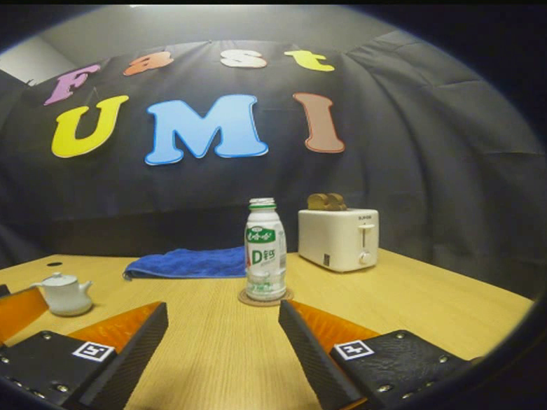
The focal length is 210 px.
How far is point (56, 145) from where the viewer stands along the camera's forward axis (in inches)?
16.62

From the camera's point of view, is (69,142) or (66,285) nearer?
(66,285)

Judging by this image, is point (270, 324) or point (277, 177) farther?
point (277, 177)

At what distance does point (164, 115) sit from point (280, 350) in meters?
0.690

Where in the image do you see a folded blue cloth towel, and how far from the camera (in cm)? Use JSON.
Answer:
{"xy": [188, 264], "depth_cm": 43.6}

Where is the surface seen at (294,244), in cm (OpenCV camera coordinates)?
(6.8, 13.5, 64.9)

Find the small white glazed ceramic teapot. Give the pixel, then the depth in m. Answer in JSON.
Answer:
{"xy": [65, 294], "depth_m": 0.159}

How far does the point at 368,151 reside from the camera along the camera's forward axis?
27.25 inches

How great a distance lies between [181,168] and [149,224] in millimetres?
210

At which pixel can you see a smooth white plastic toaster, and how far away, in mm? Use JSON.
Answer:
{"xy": [340, 238], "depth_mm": 452}

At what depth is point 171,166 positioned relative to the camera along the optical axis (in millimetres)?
542

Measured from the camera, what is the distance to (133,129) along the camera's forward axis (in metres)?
0.505

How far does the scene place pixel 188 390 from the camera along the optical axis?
99mm

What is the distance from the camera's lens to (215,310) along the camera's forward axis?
0.891 ft

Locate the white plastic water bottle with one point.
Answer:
[265,259]

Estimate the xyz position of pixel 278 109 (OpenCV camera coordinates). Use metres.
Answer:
(0.043, -0.349, 0.612)

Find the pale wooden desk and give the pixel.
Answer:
[390,297]

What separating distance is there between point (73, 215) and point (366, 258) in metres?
0.903

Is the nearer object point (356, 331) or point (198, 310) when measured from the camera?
point (356, 331)

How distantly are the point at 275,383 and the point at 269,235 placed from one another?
0.746 ft

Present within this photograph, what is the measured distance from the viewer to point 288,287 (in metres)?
0.380

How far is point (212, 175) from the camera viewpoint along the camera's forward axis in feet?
1.881
